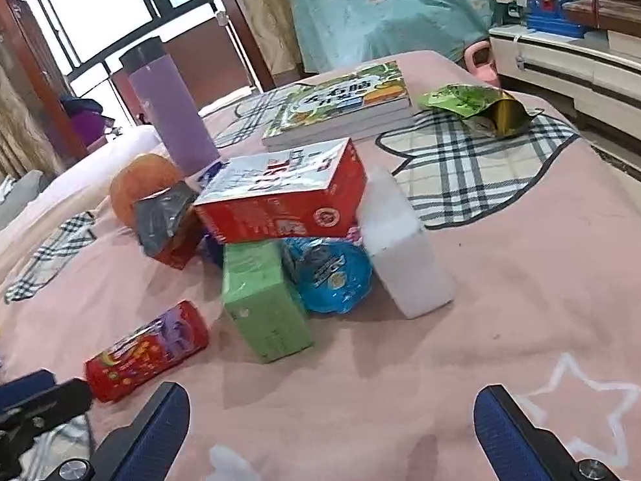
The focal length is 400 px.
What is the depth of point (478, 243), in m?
0.223
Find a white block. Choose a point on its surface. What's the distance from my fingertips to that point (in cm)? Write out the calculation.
Where the fingertips would meet: pixel (332, 387), depth ~ 12.9 cm
White block: pixel (419, 286), depth ~ 18.8 cm
Ahead = object depth - fingertip depth = 18.8 - 12.9 = 5.9 cm
Right of the fingertips ~ 4.2 cm
Down from the fingertips ~ -3.2 cm
Distance = sqrt(ahead**2 + right**2 + down**2) = sqrt(5.9**2 + 4.2**2 + (-3.2)**2) = 7.9 cm
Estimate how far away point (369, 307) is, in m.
0.217
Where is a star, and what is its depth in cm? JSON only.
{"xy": [614, 457], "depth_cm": 11.0}
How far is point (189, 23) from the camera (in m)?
3.047
